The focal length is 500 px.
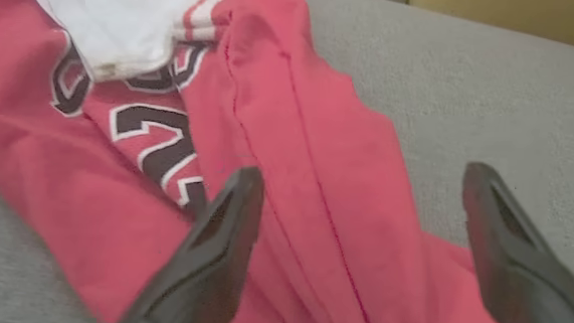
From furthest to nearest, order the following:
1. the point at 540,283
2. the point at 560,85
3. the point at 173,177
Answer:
the point at 560,85, the point at 173,177, the point at 540,283

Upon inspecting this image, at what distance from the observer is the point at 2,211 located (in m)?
0.192

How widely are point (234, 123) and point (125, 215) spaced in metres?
0.050

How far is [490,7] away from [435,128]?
0.990 ft

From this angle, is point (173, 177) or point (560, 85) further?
point (560, 85)

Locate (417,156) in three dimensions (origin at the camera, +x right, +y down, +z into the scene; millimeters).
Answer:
(66, -3, 244)

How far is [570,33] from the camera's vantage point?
19.52 inches

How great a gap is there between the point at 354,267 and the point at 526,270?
6.6 cm

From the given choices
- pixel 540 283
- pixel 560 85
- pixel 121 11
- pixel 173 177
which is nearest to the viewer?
pixel 540 283

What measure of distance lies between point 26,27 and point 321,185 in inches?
6.64

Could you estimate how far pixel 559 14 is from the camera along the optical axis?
1.580 feet

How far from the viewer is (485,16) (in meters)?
0.502

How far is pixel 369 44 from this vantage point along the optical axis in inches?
12.54

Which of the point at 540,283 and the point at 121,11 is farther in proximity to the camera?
the point at 121,11

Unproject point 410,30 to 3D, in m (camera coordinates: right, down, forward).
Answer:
(0.090, -0.096, 0.349)

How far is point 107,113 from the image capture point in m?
0.212

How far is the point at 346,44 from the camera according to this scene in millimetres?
312

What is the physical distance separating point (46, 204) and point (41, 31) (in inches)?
3.61

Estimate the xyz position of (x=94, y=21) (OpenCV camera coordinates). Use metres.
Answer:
(-0.089, -0.066, 0.242)

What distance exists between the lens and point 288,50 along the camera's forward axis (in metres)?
0.199

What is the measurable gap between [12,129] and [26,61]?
0.035m

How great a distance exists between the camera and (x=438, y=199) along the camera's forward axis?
0.225 metres
